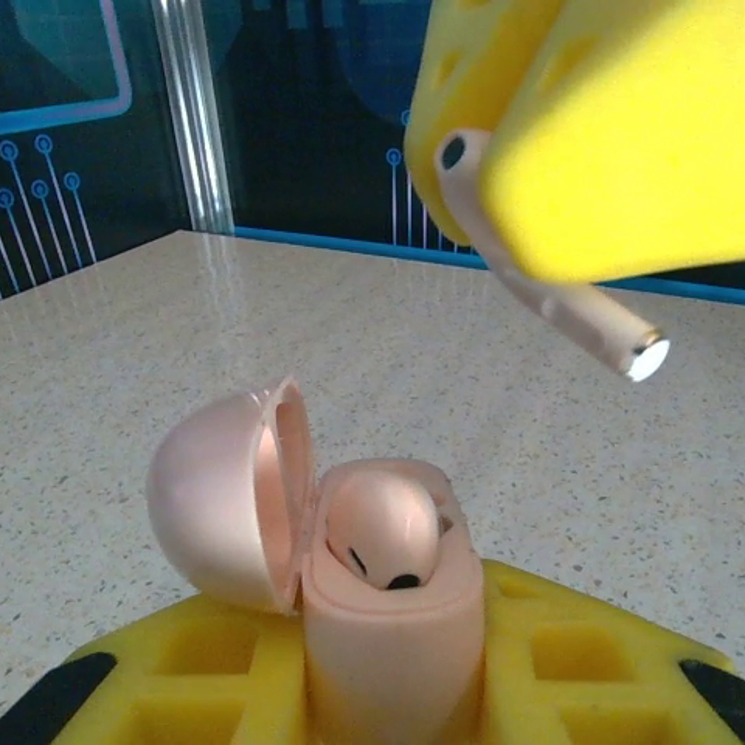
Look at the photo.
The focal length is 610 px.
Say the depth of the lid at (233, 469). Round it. Around 6cm
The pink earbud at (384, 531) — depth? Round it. Around 6cm
